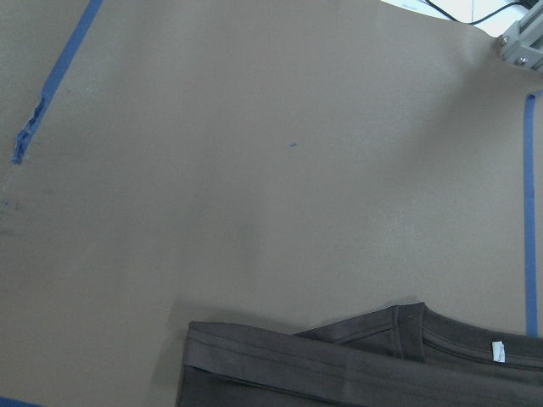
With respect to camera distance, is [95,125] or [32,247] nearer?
[32,247]

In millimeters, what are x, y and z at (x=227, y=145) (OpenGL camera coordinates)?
(-34, 47, -308)

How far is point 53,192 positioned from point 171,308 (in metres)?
0.115

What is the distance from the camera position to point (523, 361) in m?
0.291

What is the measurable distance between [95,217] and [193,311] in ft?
0.307

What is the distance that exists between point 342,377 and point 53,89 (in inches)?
11.63

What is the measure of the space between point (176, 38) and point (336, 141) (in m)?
0.160

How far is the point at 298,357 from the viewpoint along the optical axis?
0.263 meters

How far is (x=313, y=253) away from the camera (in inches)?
11.47

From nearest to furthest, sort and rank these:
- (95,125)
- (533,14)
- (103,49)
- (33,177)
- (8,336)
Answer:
(8,336) → (33,177) → (95,125) → (103,49) → (533,14)

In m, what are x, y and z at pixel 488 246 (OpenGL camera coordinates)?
(0.175, -0.033, -0.319)

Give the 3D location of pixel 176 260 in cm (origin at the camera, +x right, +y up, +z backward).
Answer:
(-6.5, -3.8, -27.2)

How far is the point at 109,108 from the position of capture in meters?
0.300

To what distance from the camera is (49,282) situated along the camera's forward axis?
253mm

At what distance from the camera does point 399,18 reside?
1.260 ft

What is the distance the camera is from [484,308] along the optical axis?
11.83 inches

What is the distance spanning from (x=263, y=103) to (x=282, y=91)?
0.021 meters

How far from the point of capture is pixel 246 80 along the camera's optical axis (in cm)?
33.0

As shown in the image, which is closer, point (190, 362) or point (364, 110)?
point (190, 362)

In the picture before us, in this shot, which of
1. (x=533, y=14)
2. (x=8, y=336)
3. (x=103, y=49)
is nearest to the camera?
(x=8, y=336)

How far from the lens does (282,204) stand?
0.983 ft

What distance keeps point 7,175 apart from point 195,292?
15.2cm

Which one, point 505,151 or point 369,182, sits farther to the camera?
point 505,151
